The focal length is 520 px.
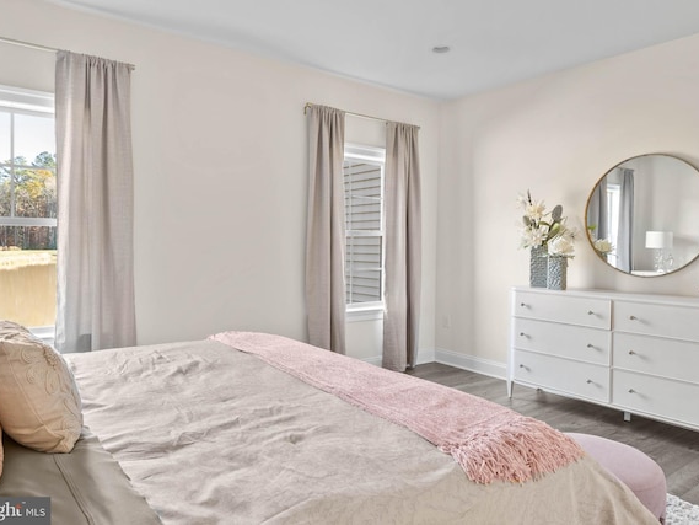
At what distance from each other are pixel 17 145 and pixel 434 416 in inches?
121

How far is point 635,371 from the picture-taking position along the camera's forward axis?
11.0 feet

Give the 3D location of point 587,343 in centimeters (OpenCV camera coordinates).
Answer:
(166, 56, 359)

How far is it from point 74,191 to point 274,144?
5.04 feet

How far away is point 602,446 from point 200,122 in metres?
3.23

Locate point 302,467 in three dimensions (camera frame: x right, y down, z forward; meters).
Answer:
(-0.12, 0.51, 1.30)

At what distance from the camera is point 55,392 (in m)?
1.37

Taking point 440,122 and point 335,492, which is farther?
point 440,122

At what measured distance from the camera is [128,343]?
3397 millimetres

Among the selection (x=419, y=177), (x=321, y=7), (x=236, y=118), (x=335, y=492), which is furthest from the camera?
(x=419, y=177)

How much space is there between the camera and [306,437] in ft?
4.96

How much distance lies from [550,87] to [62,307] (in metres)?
4.03

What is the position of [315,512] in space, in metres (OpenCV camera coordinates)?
(-0.07, 0.53, 1.10)

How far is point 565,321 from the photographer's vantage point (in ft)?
12.2

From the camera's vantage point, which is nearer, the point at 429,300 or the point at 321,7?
the point at 321,7

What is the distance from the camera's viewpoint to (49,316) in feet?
11.2

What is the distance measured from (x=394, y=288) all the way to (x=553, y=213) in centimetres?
153

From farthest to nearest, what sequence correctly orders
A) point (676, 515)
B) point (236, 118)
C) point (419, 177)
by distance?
point (419, 177) > point (236, 118) > point (676, 515)

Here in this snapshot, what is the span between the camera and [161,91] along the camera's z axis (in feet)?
11.9

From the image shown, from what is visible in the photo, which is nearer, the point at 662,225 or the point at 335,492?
the point at 335,492

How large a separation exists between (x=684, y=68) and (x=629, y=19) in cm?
63

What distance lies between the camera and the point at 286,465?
51.6 inches

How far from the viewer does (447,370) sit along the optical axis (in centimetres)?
497
